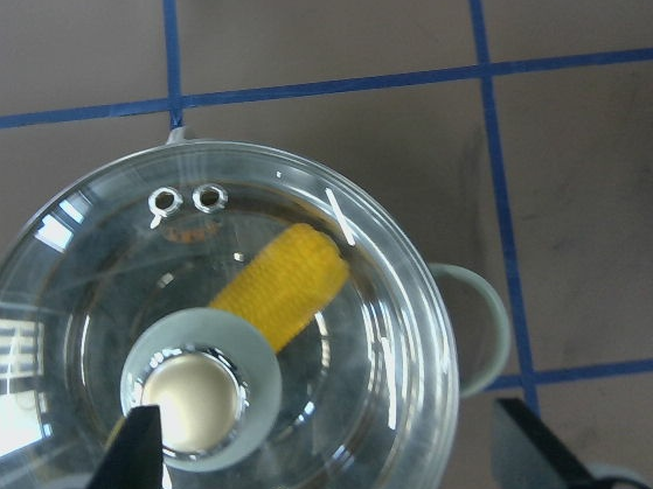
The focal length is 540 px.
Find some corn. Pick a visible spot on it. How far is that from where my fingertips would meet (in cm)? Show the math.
Where the fingertips would meet: at (322, 412), depth ~ 16.0 cm
Corn: at (298, 272), depth ~ 31.0 cm
Ahead = object depth - fingertip depth = 31.0 - 16.0 = 15.0 cm
Right of the fingertips ~ -0.4 cm
Down from the fingertips ~ -2.4 cm
Distance = sqrt(ahead**2 + right**2 + down**2) = sqrt(15.0**2 + (-0.4)**2 + (-2.4)**2) = 15.2 cm
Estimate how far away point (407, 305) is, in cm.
28.1
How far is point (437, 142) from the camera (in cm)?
41.6
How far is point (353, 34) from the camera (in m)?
0.426
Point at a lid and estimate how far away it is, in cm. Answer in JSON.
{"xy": [324, 364], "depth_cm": 35.8}
